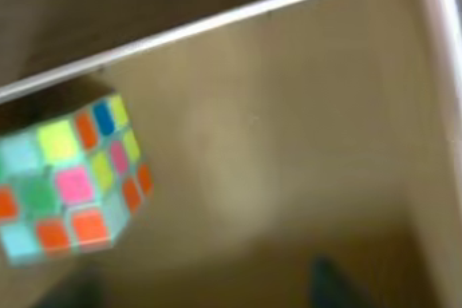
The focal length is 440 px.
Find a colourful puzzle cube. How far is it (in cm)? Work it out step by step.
Position in the image: (60, 177)
Endpoints: (41, 124), (86, 250)
Span in the image = √((86 − 41)² + (250 − 124)²) = 134 px
Actual span ≈ 5.8 cm
Depth = focal length × actual span ÷ span in the image = 440 × 5.8 ÷ 134 = 19.0 cm
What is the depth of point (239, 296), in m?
0.250
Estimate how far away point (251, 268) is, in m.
0.243
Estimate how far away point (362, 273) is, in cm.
23.2
